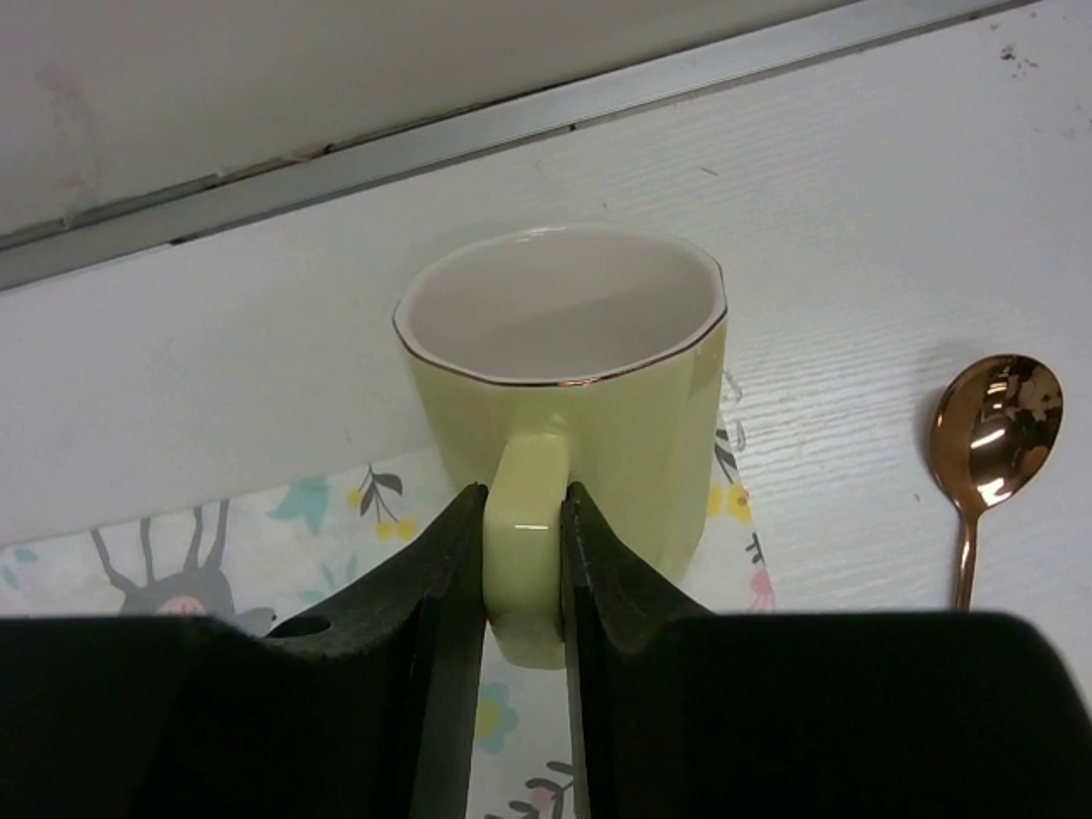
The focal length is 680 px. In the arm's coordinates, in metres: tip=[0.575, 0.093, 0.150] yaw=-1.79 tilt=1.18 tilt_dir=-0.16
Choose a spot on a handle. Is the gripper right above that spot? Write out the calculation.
Handle: pixel (521, 546)
Spot straight below the gripper: (525, 501)
Gap right in the image ≈ 0.003 m
Gap up in the image ≈ -0.012 m
Image right, in the arm's axes = (cos(yaw), sin(yaw)) = (cos(-1.79), sin(-1.79)) = (-0.217, -0.976)
Image up, in the arm's axes = (-sin(yaw), cos(yaw)) = (0.976, -0.217)
Move = gap right × image right + gap up × image up = 0.003 × (-0.217, -0.976) + (-0.012) × (0.976, -0.217) = (-0.012, 0.000) m
New position = tip + move = (0.575, 0.093) + (-0.012, 0.000) = (0.563, 0.093) m
Length of the move = √((-0.012)² + 0.000²) = 0.012 m
Lined up (within 0.02 m)? 0.012 < 0.02, so yes
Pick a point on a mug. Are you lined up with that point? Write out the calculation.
Mug: pixel (589, 388)
Spot straight below the gripper: (525, 501)
Gap right in the image ≈ 0.014 m
Gap up in the image ≈ 0.029 m
Image right, in the arm's axes = (cos(yaw), sin(yaw)) = (cos(-1.79), sin(-1.79)) = (-0.217, -0.976)
Image up, in the arm's axes = (-sin(yaw), cos(yaw)) = (0.976, -0.217)
Move = gap right × image right + gap up × image up = 0.014 × (-0.217, -0.976) + 0.029 × (0.976, -0.217) = (0.025, -0.020) m
New position = tip + move = (0.575, 0.093) + (0.025, -0.020) = (0.600, 0.073) m
Length of the move = √(0.025² + (-0.020)²) = 0.032 m
Lined up (within 0.02 m)? 0.032 ≥ 0.02, so no
